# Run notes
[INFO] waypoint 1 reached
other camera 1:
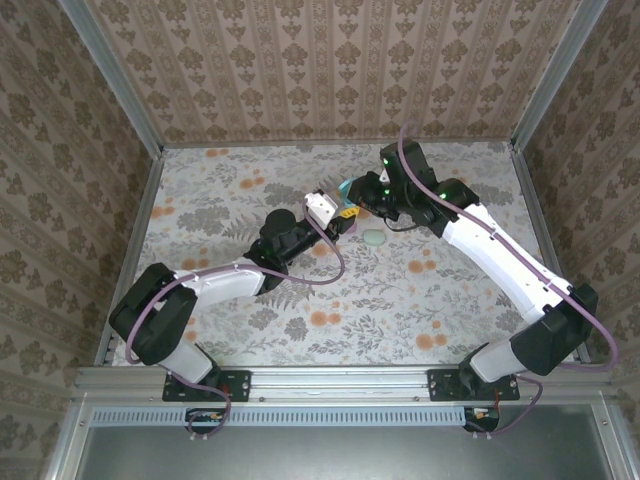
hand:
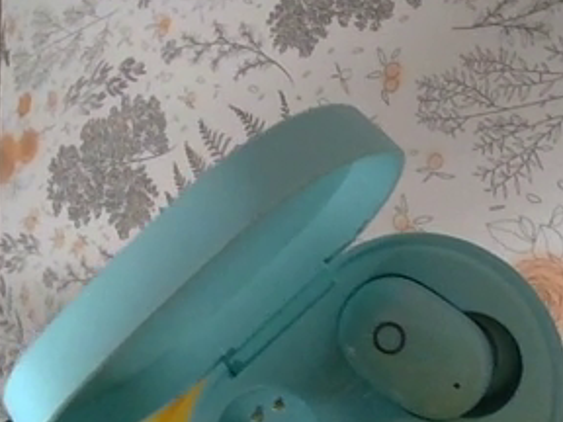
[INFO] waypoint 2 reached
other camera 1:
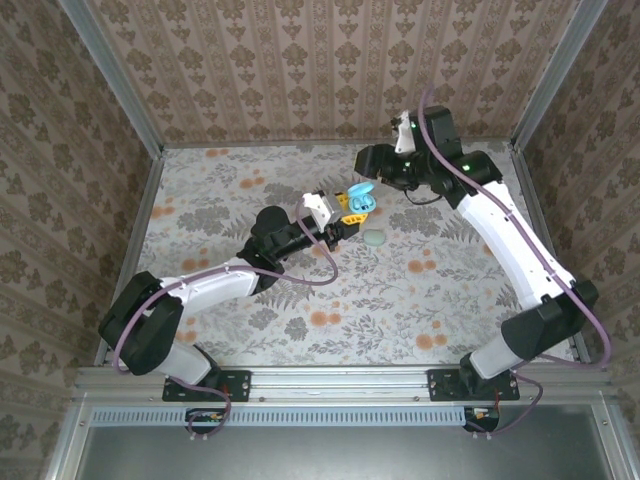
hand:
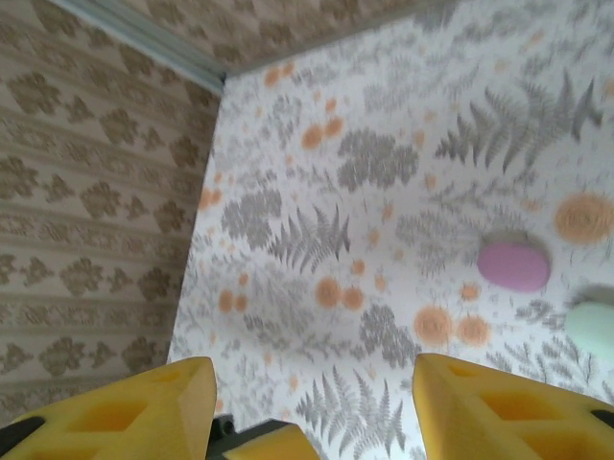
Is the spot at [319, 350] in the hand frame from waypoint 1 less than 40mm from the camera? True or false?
false

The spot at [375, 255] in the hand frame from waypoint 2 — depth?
462mm or so.

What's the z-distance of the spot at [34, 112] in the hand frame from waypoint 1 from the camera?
The spot at [34, 112] in the hand frame from waypoint 1 sits about 663mm away.

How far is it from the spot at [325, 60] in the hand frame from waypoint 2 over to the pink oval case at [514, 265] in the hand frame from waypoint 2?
They're about 425mm apart.

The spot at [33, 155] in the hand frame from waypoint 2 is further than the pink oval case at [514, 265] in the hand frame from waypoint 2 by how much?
Looks like 267mm.

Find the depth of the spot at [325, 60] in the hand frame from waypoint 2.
I'd estimate 591mm.

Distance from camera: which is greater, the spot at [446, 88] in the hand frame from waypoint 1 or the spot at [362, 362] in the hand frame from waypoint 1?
The spot at [446, 88] in the hand frame from waypoint 1, it's more distant.

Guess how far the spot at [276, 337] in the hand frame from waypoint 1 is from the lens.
110mm or so.

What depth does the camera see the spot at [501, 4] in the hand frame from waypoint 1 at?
377mm, roughly.

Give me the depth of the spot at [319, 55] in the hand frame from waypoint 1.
Approximately 453mm.

